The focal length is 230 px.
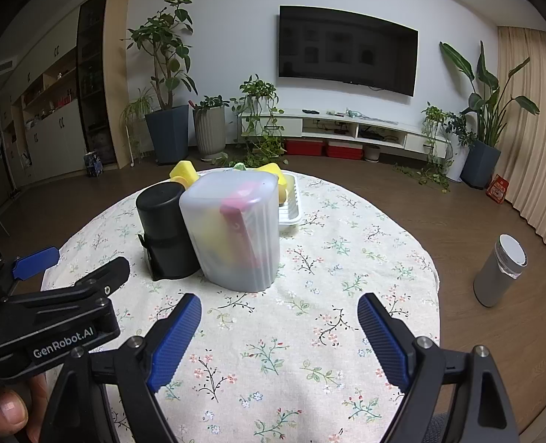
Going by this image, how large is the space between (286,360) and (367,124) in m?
1.998

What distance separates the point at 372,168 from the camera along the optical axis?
1877 millimetres

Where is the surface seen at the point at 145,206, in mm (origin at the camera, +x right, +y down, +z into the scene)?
(-151, -19, 240)

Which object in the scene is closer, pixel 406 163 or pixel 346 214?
pixel 346 214

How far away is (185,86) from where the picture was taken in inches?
70.93

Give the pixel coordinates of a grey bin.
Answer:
(500, 274)

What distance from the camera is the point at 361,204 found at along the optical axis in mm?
458

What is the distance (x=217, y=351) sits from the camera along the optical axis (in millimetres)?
208

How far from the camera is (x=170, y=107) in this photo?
1.761 m

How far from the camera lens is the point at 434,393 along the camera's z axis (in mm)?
39

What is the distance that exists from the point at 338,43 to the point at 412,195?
4.918ft

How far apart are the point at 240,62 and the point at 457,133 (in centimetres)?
222.4

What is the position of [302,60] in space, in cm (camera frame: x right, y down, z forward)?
(25.4, -146.8, 167.5)

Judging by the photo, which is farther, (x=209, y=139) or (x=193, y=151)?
(x=193, y=151)

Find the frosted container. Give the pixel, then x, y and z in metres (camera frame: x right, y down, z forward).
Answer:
(237, 229), at (-0.036, 0.008, 0.228)

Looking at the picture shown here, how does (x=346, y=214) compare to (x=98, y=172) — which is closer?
(x=346, y=214)

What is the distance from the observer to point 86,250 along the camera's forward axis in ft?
1.081

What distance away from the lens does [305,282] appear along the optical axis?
11.39 inches

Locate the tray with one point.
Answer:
[293,211]

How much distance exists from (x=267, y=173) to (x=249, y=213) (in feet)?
0.239
